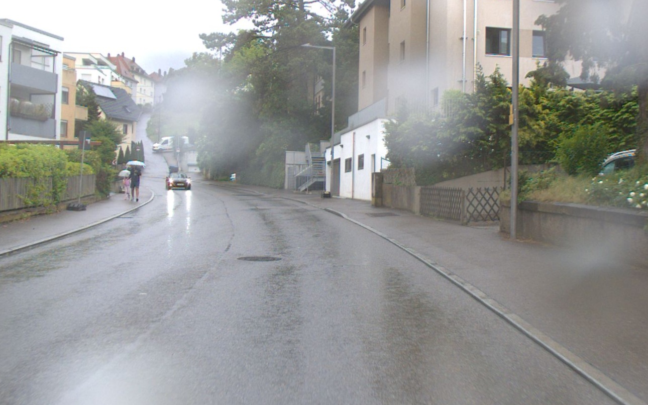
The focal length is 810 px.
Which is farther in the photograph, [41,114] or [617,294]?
[41,114]

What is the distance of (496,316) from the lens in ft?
28.9

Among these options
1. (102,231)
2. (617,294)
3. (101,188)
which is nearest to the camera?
(617,294)

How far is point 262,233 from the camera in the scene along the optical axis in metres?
20.5

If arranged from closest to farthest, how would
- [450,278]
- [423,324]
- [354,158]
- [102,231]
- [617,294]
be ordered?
1. [423,324]
2. [617,294]
3. [450,278]
4. [102,231]
5. [354,158]

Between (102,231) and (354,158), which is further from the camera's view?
(354,158)

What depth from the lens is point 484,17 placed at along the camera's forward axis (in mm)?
39900

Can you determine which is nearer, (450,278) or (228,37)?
(450,278)

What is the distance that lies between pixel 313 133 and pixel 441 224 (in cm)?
4300

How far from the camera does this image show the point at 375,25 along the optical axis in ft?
169

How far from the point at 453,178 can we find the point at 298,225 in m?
6.58

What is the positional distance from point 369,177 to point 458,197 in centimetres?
1244

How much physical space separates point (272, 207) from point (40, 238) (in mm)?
17601

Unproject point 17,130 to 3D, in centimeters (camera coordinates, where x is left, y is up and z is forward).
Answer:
(1799, 406, 4872)

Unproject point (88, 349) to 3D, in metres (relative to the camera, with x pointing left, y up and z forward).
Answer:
(2.06, -1.23, 7.28)

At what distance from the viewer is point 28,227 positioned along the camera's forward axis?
70.3 ft

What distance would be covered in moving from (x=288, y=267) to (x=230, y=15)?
58999mm

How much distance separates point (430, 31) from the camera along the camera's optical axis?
4250 cm

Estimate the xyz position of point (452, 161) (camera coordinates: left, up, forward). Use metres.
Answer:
(-4.27, 1.30, 26.61)

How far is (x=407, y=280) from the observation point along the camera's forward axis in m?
11.7

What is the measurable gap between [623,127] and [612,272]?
16147mm

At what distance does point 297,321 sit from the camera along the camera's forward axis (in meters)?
8.49

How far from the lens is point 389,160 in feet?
122
